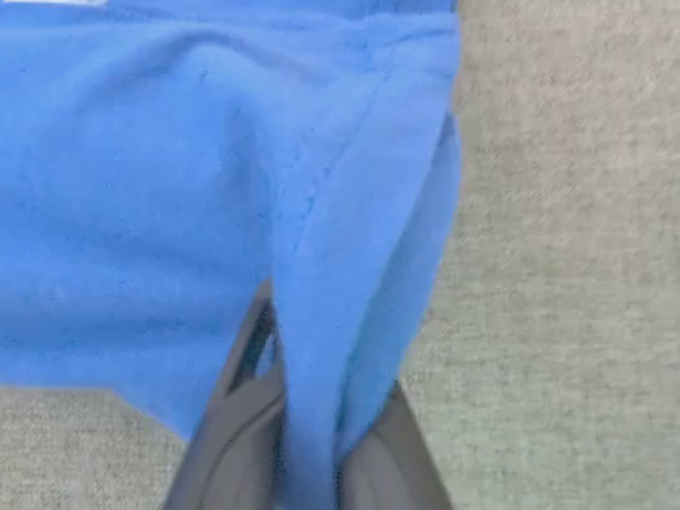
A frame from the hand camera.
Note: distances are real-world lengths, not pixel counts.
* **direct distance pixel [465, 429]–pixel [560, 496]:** 0.02 m.
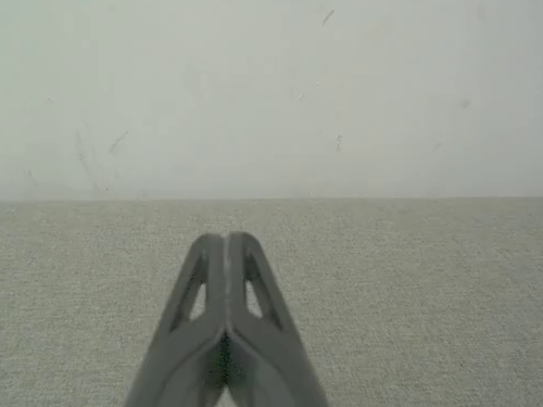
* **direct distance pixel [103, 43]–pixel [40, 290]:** 0.25 m.
